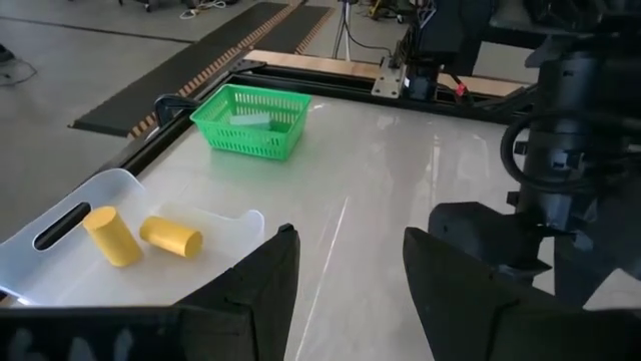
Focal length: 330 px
Operator: sideways move needed to align with the yellow cylinder at pixel <103, 224>?
Robot: 8.7 in to the left.
Operator: How much does the wrist need to advance for the fingertips to be even with the yellow cylinder at pixel <103, 224>?
Robot: Approximately 6.9 in.
